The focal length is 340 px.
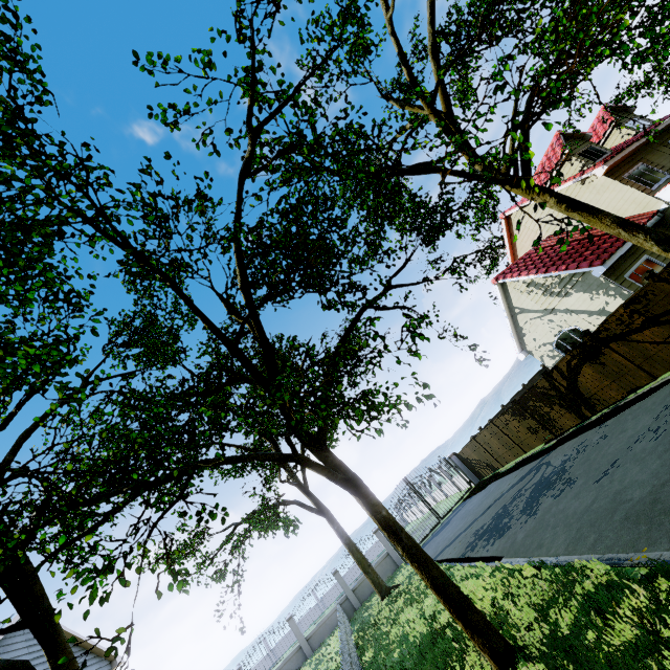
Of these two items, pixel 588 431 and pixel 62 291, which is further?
pixel 588 431

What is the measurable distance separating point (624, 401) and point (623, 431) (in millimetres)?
2737

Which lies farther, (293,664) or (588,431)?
(293,664)

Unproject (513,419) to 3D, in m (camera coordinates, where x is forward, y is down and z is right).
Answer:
(16.89, 4.25, 9.00)

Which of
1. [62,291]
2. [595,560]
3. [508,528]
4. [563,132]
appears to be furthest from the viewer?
[563,132]

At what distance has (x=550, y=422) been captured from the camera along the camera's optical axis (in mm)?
15000

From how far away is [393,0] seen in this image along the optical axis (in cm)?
1025

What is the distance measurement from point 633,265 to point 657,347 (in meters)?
5.39

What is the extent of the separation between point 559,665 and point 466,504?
17.6 m

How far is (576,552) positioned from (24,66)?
36.6 feet

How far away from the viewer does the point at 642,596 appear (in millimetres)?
3965

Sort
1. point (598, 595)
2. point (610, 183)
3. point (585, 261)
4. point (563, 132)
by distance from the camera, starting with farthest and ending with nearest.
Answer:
point (563, 132) → point (610, 183) → point (585, 261) → point (598, 595)

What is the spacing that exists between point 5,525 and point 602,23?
16371 millimetres

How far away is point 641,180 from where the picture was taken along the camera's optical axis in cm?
1545

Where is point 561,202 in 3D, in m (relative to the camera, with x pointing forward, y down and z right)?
(11.08, -4.38, 7.50)

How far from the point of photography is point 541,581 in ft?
19.5

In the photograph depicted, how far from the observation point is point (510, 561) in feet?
27.4

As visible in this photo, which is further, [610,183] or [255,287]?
[610,183]

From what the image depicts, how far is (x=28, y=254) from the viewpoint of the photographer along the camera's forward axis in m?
5.43

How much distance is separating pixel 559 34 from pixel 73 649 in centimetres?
2863

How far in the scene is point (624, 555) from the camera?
5129mm

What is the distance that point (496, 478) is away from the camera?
18750 mm

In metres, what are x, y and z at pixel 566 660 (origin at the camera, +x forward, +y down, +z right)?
(4.07, 3.95, 2.81)
